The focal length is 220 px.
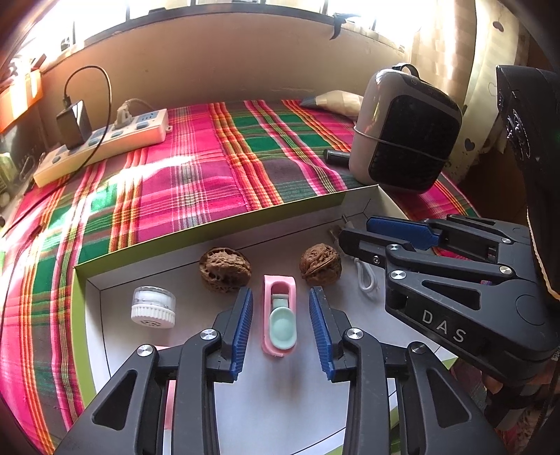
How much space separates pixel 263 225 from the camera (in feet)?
0.472

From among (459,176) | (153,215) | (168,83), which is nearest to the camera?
(153,215)

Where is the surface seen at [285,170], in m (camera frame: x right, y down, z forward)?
(0.006, -0.071, 0.218)

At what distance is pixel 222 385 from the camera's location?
99 mm

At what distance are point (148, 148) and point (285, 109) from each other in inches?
9.55

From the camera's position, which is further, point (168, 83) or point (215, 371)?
point (168, 83)

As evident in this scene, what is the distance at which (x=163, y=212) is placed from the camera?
0.167 metres

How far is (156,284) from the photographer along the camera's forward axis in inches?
5.04

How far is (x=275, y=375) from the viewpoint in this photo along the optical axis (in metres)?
0.107

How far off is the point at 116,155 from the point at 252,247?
0.244 m

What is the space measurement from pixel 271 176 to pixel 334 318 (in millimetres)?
160

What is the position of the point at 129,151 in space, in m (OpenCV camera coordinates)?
(-0.204, -0.117, 0.223)

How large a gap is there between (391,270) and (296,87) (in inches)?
18.81

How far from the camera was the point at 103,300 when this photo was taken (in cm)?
11.2

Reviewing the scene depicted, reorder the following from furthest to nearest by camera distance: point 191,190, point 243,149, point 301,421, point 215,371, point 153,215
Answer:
1. point 243,149
2. point 191,190
3. point 153,215
4. point 301,421
5. point 215,371

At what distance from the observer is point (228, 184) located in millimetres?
195

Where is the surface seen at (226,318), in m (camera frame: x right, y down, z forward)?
(-0.025, 0.037, 0.092)

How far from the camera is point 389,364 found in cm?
6.3

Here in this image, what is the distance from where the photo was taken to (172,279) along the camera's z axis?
0.132 meters

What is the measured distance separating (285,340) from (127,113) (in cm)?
34.8

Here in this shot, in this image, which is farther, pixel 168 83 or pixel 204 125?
pixel 168 83

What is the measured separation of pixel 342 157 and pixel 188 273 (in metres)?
0.208

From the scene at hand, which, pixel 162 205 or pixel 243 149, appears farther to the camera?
pixel 243 149
